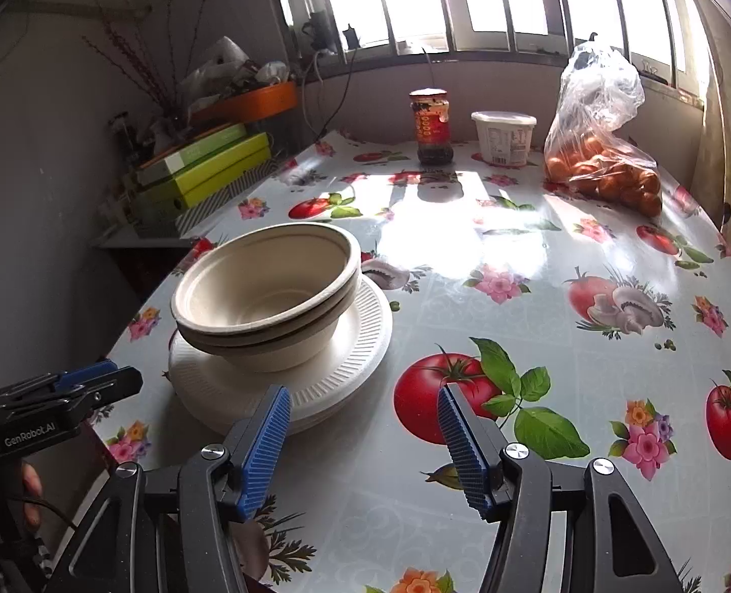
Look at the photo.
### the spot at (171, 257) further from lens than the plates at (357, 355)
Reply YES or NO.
YES

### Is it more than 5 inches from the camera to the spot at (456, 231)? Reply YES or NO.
YES

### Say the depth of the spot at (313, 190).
20.0 inches

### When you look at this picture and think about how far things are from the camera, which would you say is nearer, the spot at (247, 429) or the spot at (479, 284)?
The spot at (247, 429)

